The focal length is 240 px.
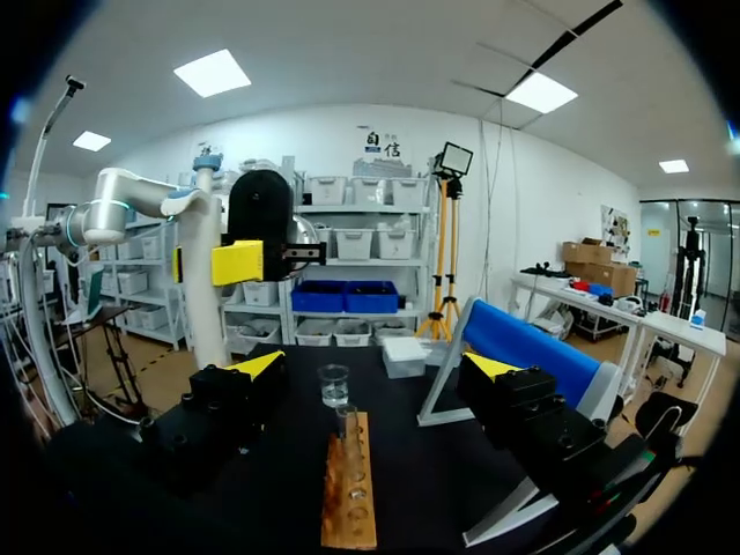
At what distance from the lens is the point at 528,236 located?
255.8 cm

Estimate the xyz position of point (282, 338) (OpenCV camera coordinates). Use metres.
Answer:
(-0.826, 0.607, 2.015)

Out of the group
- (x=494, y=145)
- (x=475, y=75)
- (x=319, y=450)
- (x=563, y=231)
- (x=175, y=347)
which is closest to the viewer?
(x=319, y=450)

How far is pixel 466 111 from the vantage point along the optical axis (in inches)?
87.57

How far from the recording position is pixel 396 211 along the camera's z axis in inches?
72.75

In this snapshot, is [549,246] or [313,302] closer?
[313,302]

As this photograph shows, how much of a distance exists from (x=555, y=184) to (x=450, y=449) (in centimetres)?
351.6

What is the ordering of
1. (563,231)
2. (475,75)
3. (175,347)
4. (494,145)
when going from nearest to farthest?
(475,75)
(175,347)
(494,145)
(563,231)

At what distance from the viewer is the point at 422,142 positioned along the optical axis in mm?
2333

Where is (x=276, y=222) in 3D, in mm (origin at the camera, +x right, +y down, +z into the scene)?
(-93, -45, 215)

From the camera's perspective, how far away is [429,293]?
1952 mm

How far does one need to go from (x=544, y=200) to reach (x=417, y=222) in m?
1.855

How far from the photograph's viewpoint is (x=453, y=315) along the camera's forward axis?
2.536 metres

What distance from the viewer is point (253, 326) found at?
2.026 m

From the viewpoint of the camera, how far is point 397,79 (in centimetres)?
175.7

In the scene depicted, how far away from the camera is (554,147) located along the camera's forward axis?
2443 millimetres

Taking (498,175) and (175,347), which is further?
(498,175)

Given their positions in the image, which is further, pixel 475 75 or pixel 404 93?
pixel 404 93

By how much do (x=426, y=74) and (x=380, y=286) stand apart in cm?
206.7

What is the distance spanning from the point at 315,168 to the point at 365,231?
1.068m

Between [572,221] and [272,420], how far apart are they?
12.746ft

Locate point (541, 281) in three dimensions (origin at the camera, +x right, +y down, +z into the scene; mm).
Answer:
(1533, 104, 1868)

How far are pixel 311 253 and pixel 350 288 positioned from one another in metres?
2.041
